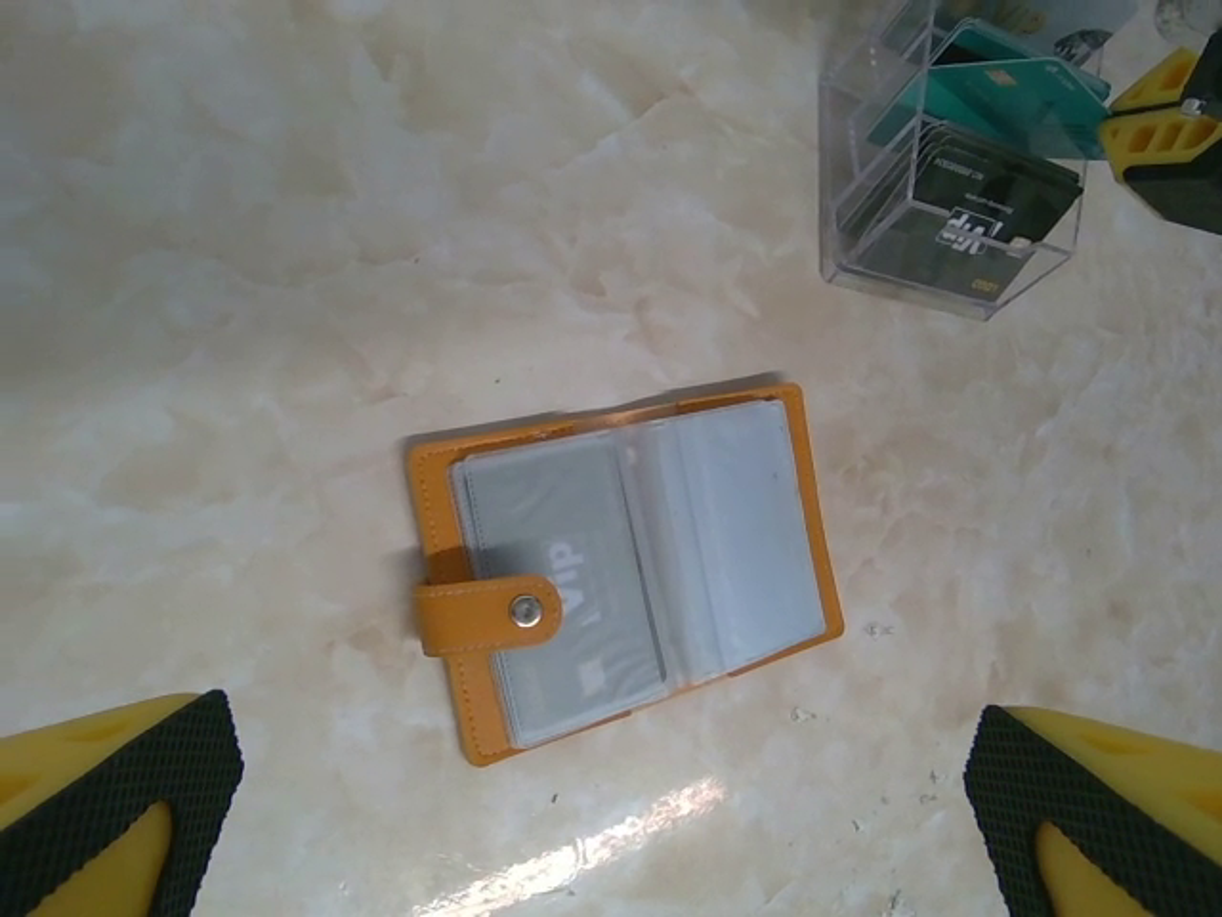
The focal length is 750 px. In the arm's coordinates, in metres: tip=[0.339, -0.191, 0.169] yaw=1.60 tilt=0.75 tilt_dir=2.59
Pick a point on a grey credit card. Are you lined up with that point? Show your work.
Grey credit card: at (564, 554)
Going straight down, the gripper lands at: (373, 641)
Error right in the picture: about 0.058 m
Error up in the picture: about 0.028 m
Picture right, in the arm's axes = (cos(yaw), sin(yaw)) = (cos(1.60), sin(1.60)) = (-0.029, 1.000)
Picture up, in the arm's axes = (-sin(yaw), cos(yaw)) = (-1.000, -0.029)
Move = error right * picture right + error up * picture up = 0.058 * (-0.029, 1.000) + 0.028 * (-1.000, -0.029) = (-0.030, 0.057) m
Goal = tip + move = (0.339, -0.191) + (-0.030, 0.057) = (0.309, -0.134) m
Length of the move = sqrt((-0.030)^2 + 0.057^2) = 0.064 m
Lined up (within 0.02 m)? 0.064 >= 0.02, so no
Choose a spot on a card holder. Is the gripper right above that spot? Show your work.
Card holder: at (621, 564)
Going straight down, the gripper lands at: (373, 641)
Error right in the picture: about 0.079 m
Error up in the picture: about 0.026 m
Picture right, in the arm's axes = (cos(yaw), sin(yaw)) = (cos(1.60), sin(1.60)) = (-0.029, 1.000)
Picture up, in the arm's axes = (-sin(yaw), cos(yaw)) = (-1.000, -0.029)
Move = error right * picture right + error up * picture up = 0.079 * (-0.029, 1.000) + 0.026 * (-1.000, -0.029) = (-0.028, 0.078) m
Goal = tip + move = (0.339, -0.191) + (-0.028, 0.078) = (0.311, -0.113) m
Length of the move = sqrt((-0.028)^2 + 0.078^2) = 0.083 m
Lined up (within 0.02 m)? 0.083 >= 0.02, so no
